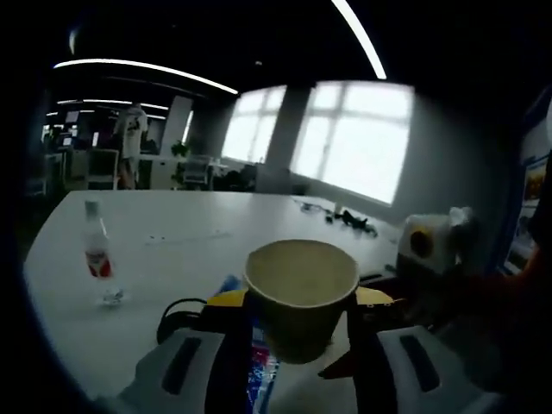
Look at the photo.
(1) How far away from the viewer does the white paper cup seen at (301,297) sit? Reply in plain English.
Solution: The camera is 0.4 ft from the white paper cup seen at (301,297).
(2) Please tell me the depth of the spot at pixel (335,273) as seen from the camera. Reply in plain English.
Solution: Around 0.4 ft.
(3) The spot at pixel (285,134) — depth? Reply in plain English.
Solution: Estimated at 9.9 ft.
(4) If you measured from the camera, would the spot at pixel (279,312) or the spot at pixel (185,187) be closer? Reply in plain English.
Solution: The spot at pixel (279,312), by the look of it.
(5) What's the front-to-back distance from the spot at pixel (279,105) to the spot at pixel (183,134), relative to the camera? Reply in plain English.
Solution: It's 4.0 ft farther away.
